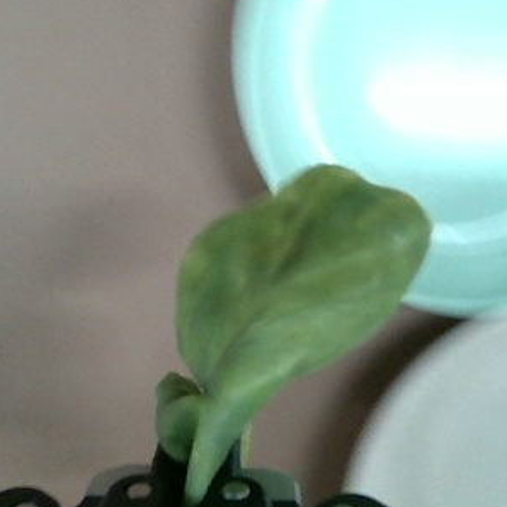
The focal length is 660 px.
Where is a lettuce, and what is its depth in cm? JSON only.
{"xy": [291, 284], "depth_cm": 15.3}
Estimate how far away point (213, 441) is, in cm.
13.7
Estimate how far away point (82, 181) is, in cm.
26.7
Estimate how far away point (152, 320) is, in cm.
27.6
